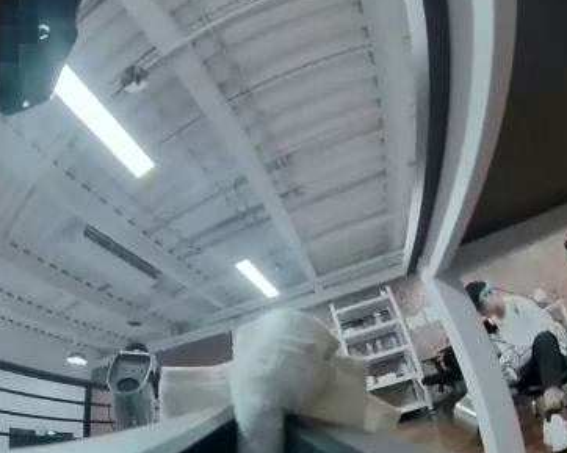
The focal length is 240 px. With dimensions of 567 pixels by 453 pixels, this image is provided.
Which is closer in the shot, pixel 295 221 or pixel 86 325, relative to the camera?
pixel 295 221

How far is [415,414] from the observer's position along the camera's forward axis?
2.50 metres

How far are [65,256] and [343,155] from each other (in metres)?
4.38

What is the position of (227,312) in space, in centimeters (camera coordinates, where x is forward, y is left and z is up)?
(450.4, 113.9, -173.0)

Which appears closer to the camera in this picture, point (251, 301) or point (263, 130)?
point (263, 130)

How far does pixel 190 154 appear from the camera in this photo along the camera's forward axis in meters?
2.54

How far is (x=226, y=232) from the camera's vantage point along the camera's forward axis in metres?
3.49

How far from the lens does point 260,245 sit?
384.3 centimetres

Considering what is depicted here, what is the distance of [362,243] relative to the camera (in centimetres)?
434.5

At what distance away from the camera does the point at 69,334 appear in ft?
13.69

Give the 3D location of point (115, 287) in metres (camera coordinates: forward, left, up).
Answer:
(3.758, 3.197, -1.009)

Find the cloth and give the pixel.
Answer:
(260, 441)

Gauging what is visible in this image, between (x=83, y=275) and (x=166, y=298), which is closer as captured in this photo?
(x=83, y=275)

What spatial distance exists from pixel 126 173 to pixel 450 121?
3.02m

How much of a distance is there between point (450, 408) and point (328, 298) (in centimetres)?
277.6

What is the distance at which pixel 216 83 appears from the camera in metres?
2.12

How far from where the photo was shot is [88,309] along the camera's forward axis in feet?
13.24

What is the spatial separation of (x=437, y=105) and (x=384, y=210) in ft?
12.88
